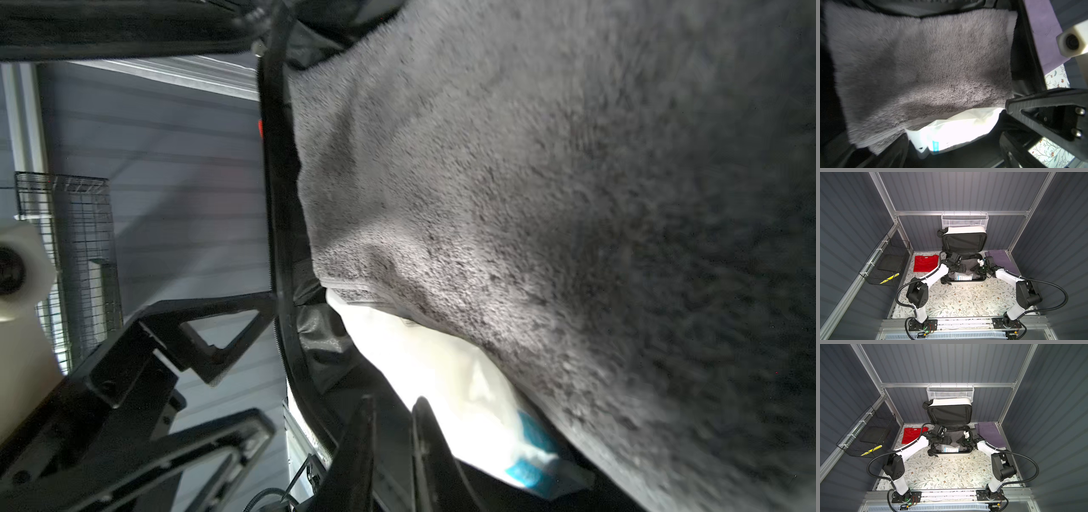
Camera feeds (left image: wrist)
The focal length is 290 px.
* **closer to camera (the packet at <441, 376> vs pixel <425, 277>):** packet at <441, 376>
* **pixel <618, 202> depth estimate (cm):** 8.4
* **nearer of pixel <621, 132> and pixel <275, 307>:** pixel <621, 132>
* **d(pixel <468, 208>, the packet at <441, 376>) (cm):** 8.2
